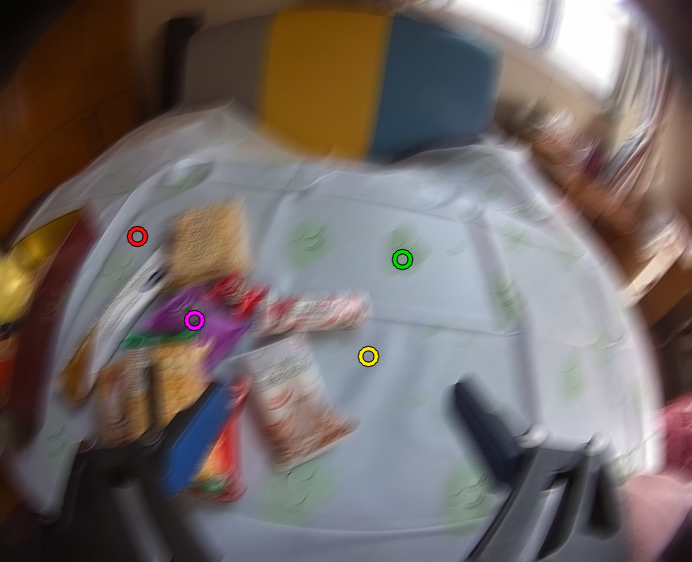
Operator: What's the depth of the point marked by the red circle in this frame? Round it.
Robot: 24 centimetres
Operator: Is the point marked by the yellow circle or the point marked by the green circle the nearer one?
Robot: the point marked by the yellow circle
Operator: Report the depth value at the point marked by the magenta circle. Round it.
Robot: 17 centimetres
